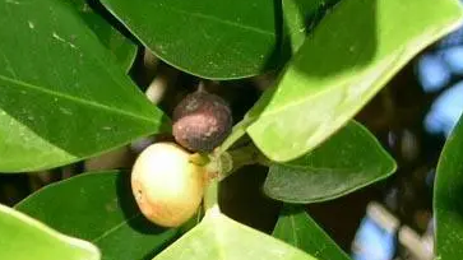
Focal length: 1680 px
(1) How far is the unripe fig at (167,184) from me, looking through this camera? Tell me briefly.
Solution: The depth of the unripe fig at (167,184) is 22.0 centimetres.
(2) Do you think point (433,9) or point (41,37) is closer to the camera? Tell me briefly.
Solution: Weighing point (433,9) against point (41,37) for camera distance, the nearer is point (433,9).
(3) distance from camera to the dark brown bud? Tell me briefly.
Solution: The dark brown bud is at a depth of 22.1 centimetres.
